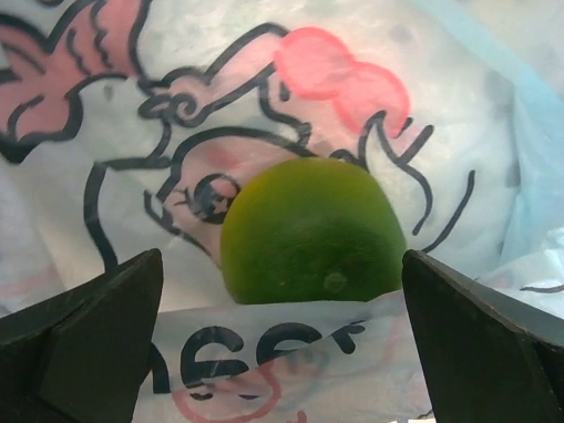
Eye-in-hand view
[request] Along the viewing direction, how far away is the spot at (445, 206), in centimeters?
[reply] 21.1cm
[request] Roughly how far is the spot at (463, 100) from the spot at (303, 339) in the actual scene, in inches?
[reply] 5.1in
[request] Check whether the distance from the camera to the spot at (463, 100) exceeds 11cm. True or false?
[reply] true
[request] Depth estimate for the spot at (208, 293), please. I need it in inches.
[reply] 8.1in
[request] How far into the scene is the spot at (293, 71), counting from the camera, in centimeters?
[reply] 18.2cm
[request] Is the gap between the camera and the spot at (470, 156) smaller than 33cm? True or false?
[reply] true
